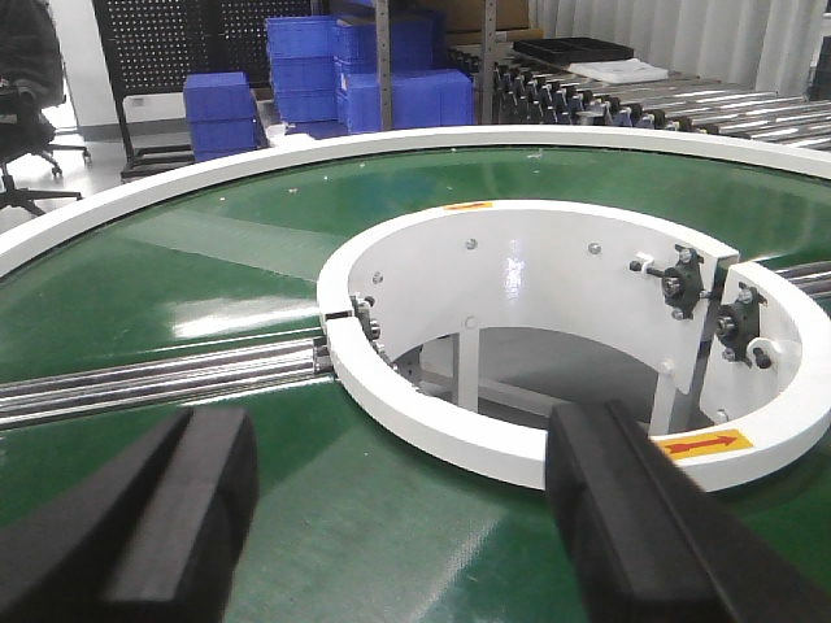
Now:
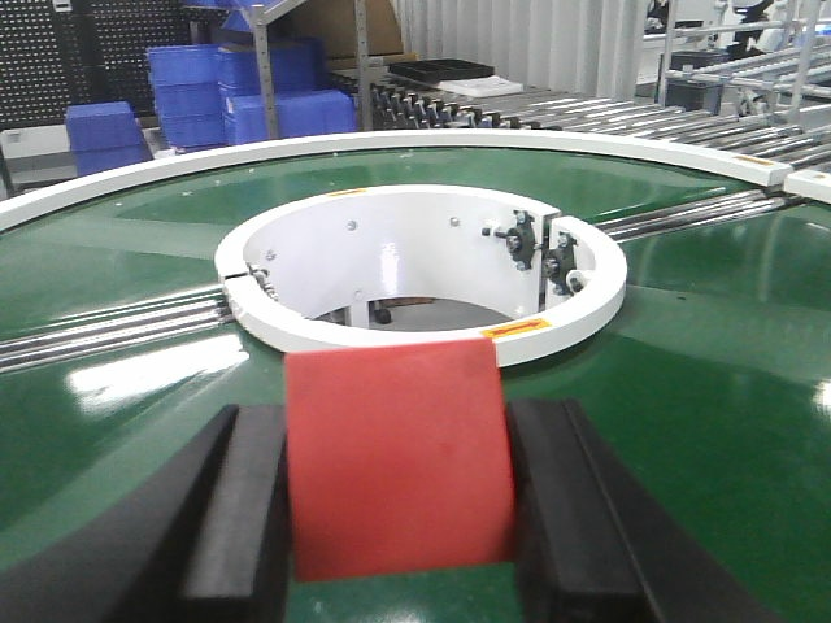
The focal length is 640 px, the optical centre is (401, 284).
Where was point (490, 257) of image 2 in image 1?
[636, 296]
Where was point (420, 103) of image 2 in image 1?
[547, 87]
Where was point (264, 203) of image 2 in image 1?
[373, 207]
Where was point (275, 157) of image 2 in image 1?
[389, 150]
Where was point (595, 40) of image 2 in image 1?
[759, 23]
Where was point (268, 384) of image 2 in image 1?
[369, 476]
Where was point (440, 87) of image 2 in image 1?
[571, 70]
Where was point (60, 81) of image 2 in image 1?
[182, 49]
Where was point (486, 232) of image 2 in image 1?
[635, 267]
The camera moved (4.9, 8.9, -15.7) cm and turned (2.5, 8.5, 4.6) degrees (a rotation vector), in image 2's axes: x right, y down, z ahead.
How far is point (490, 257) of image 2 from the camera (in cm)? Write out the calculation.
In image 1: (636, 296)
Lens distortion: small
Without the rotation = (636, 296) rotated by (-2.5, -8.5, -4.6) degrees = (535, 308)
Parallax in y = 308 - 257 = 51 px
Pixels from centre = 308 - 284 = 24 px
Depth = (focal length · move down - pixels from centre · move ahead) / parallax = (640 · 8.9 - 24 · (-15.7)) / 51 = (5696 - (-376.8)) / 51 = 6072.8 / 51 = 119.1 cm
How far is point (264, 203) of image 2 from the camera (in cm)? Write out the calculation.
In image 1: (373, 207)
Lens distortion: small
Without the rotation = (373, 207) rotated by (-2.5, -8.5, -4.6) degrees = (272, 240)
Parallax in y = 240 - 203 = 37 px
Pixels from centre = 240 - 284 = -44 px
Depth = (focal length · move down - pixels from centre · move ahead) / parallax = (640 · 8.9 - (-44) · (-15.7)) / 37 = (5696 - 690.8) / 37 = 5005.2 / 37 = 135.3 cm
